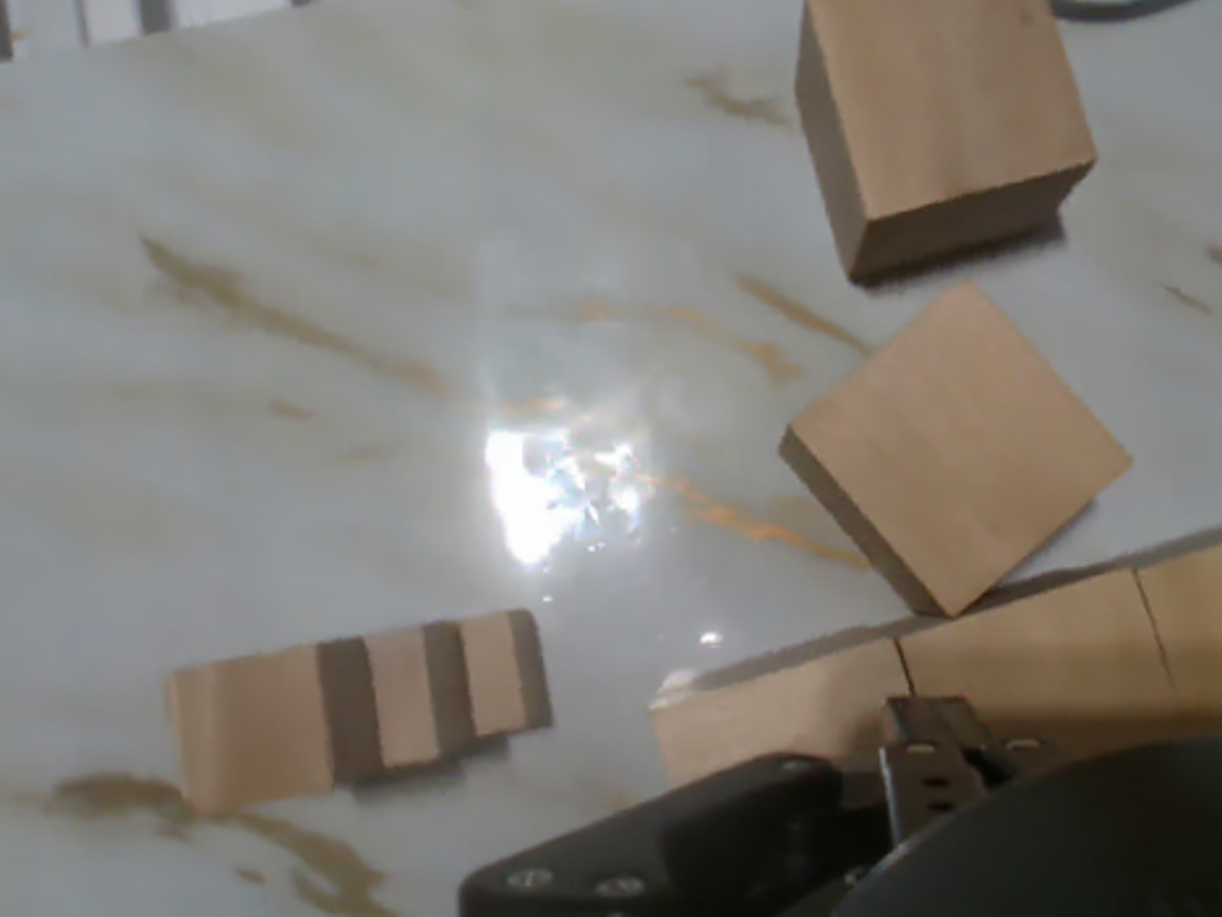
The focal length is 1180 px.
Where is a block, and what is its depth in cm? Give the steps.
Location: (951, 450)
Edge pixels: (871, 358), (1034, 549)
Size in pixels = √((1034 − 871)² + (549 − 358)²) = 251 px
True size ≈ 5.9 cm
Distance from the camera = focal length × true size ÷ size in pixels = 1180 × 5.9 ÷ 251 = 27.7 cm
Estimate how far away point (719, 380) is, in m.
0.34
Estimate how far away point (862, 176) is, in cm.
28.9
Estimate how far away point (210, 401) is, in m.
0.34
